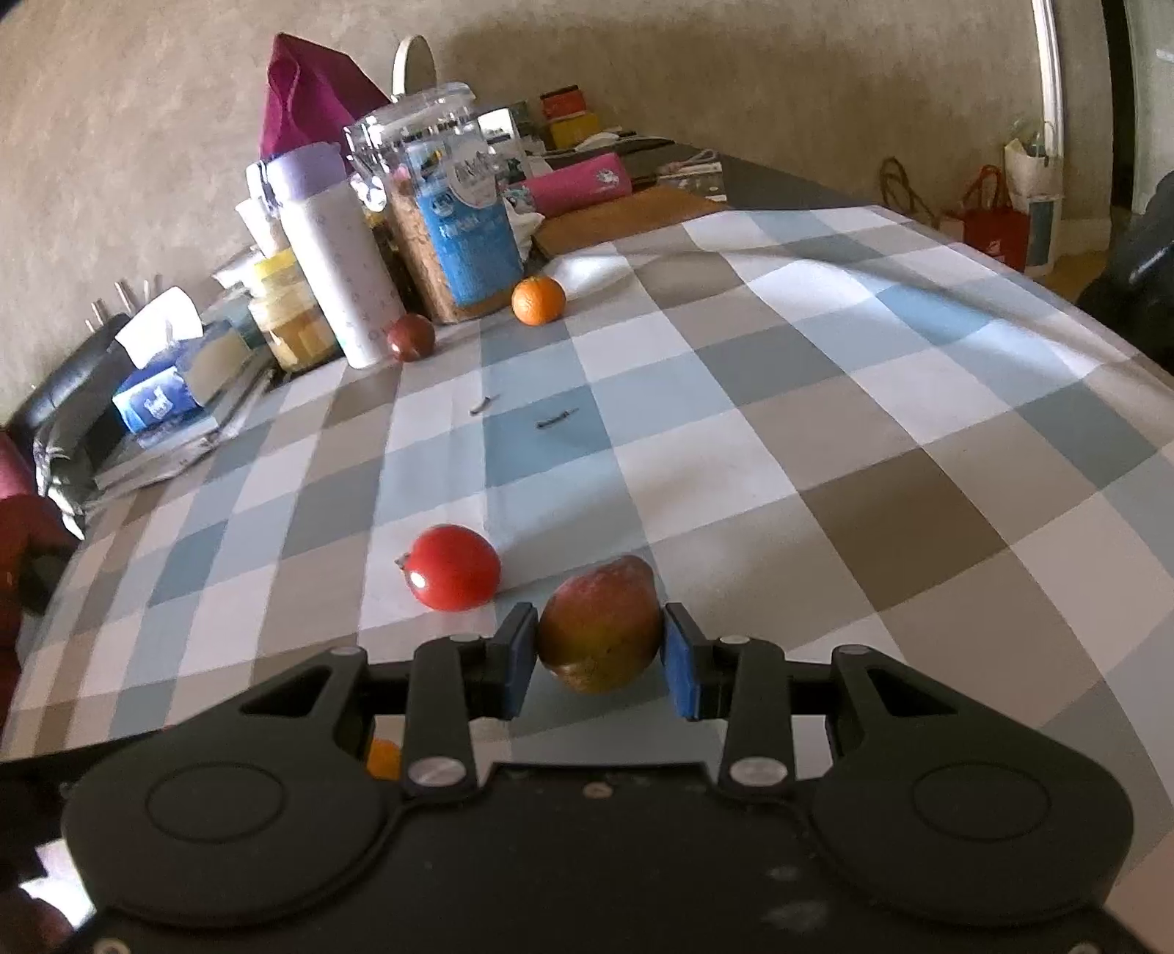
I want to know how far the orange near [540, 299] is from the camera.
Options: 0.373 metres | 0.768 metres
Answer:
0.373 metres
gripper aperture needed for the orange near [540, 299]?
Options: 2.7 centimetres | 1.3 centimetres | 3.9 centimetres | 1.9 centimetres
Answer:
3.9 centimetres
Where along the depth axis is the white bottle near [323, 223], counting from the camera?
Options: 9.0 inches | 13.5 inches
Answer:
13.5 inches
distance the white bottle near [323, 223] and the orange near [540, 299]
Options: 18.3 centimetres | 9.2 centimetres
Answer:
18.3 centimetres
